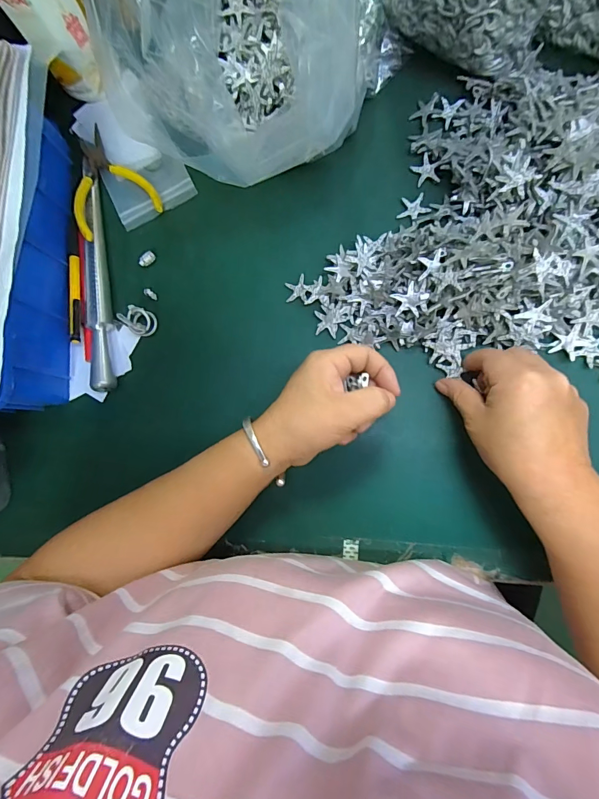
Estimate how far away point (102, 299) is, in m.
0.344
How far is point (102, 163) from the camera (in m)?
0.354
